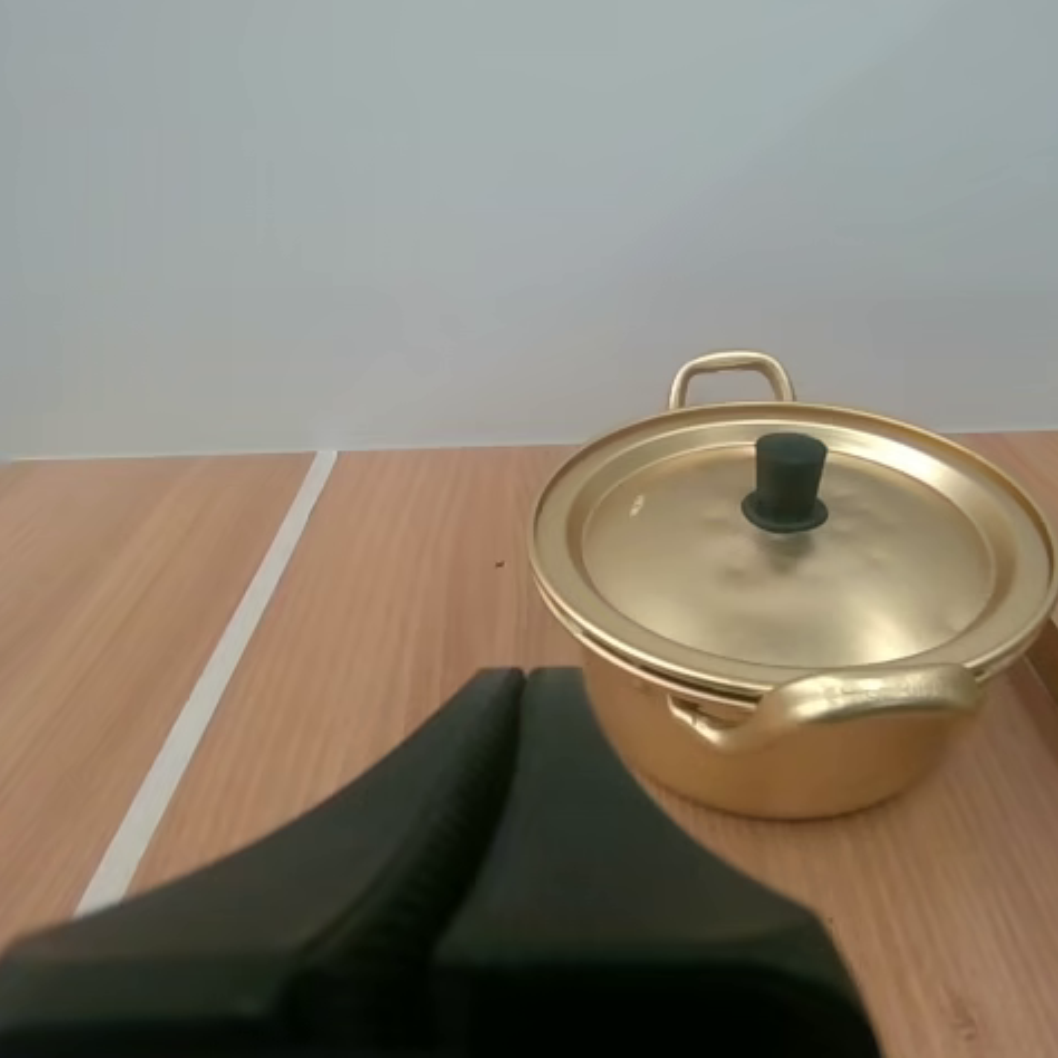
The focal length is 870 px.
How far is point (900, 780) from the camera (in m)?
0.267
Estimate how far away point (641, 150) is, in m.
0.418
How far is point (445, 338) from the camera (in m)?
0.464
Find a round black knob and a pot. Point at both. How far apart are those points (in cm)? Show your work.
Round black knob: pixel (784, 505), depth ≈ 27.7 cm
Pot: pixel (793, 588), depth ≈ 25.9 cm
Difference across the image ≈ 2.5 cm
Depth difference = 27.7 - 25.9 = 1.8 cm
Distance = √(difference across the image² + depth difference²) = √(2.5² + 1.8²) = 3.1 cm
